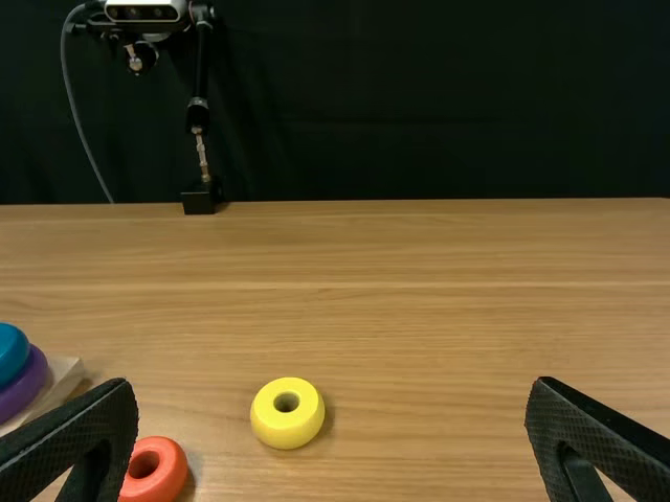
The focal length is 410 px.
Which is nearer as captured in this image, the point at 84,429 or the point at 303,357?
the point at 84,429

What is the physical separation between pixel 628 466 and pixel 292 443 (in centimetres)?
22.0

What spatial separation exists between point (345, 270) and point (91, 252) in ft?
1.061

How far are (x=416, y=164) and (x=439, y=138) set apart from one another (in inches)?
2.25

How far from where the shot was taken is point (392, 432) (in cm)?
26.9

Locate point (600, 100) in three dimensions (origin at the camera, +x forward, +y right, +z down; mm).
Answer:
(632, 428, -240)

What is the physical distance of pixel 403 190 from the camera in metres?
0.731

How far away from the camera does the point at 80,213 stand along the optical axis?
61.6 cm

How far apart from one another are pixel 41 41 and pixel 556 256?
83.1 cm

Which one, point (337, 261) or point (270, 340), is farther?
point (337, 261)

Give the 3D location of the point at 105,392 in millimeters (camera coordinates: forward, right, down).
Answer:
(84, -47, 29)

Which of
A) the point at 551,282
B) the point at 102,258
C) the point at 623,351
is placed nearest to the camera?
the point at 623,351

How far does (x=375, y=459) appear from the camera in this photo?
25.2cm

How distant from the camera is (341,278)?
1.429 ft

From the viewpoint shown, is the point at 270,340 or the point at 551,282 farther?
the point at 551,282

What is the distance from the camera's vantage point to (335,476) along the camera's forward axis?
0.800 feet

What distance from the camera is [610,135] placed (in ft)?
2.151

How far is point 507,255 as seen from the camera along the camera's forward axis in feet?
1.523

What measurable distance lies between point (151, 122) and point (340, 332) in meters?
0.553

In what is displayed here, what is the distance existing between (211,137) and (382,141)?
300mm

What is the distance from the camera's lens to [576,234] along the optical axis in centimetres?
50.2

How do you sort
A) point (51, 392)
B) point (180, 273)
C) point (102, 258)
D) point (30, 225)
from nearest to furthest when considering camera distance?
point (51, 392)
point (180, 273)
point (102, 258)
point (30, 225)

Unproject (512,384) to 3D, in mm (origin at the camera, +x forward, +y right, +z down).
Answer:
(301, 137, 98)
